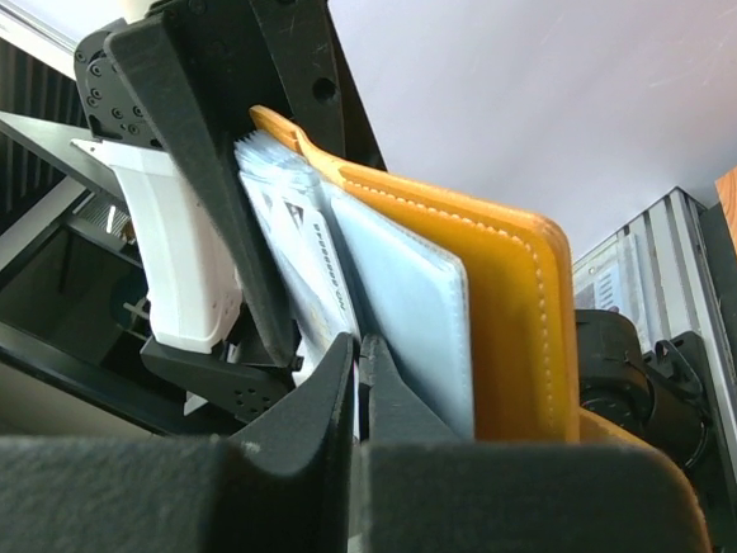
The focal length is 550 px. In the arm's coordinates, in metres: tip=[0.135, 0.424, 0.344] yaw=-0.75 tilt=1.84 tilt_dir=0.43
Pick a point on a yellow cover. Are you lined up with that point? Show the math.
Yellow cover: pixel (508, 244)
Where the gripper would land if it went straight down: (363, 347)
Offset right in the image ≈ 0.050 m
Offset up in the image ≈ -0.035 m (measured in the arm's xy plane; from this camera angle, the point appears above the landing spot)
Image right, in the arm's axes = (cos(yaw), sin(yaw)) = (cos(-0.75), sin(-0.75)) = (0.732, -0.682)
Image up, in the arm's axes = (-sin(yaw), cos(yaw)) = (0.682, 0.732)
Move = offset right × image right + offset up × image up = 0.050 × (0.732, -0.682) + (-0.035) × (0.682, 0.732) = (0.013, -0.060) m
New position = tip + move = (0.135, 0.424) + (0.013, -0.060) = (0.148, 0.364) m
Length of the move = √(0.013² + (-0.060)²) = 0.061 m
Lined up (within 0.02 m)? 0.061 ≥ 0.02, so no
